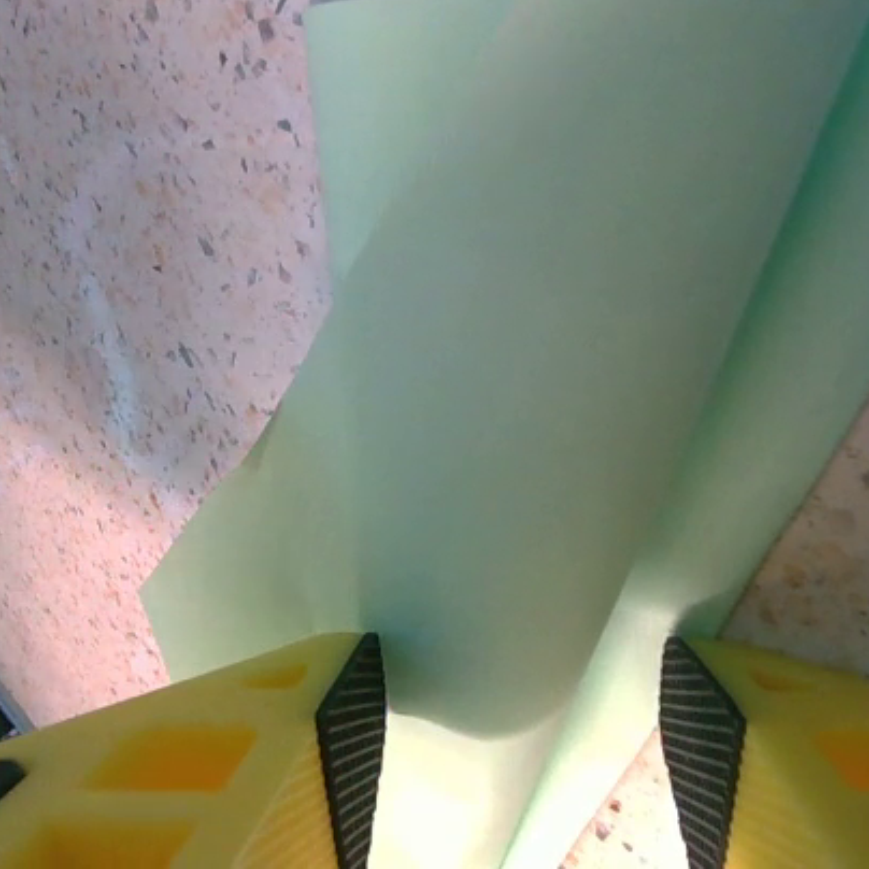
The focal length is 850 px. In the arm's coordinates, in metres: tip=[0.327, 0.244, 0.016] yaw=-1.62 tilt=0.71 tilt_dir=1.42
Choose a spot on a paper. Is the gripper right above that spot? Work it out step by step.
Paper: at (553, 214)
Spot straight below the gripper: (546, 659)
Error right in the image ≈ 0.002 m
Error up in the image ≈ 0.051 m
Image right, in the arm's axes = (cos(yaw), sin(yaw)) = (cos(-1.62), sin(-1.62)) = (-0.049, -0.999)
Image up, in the arm's axes = (-sin(yaw), cos(yaw)) = (0.999, -0.049)
Move = error right * image right + error up * image up = 0.002 * (-0.049, -0.999) + 0.051 * (0.999, -0.049) = (0.051, -0.004) m
Target = tip + move = (0.327, 0.244) + (0.051, -0.004) = (0.378, 0.240) m
Length of the move = sqrt(0.051^2 + (-0.004)^2) = 0.051 m
Lined up (within 0.02 m)? 0.051 >= 0.02, so no
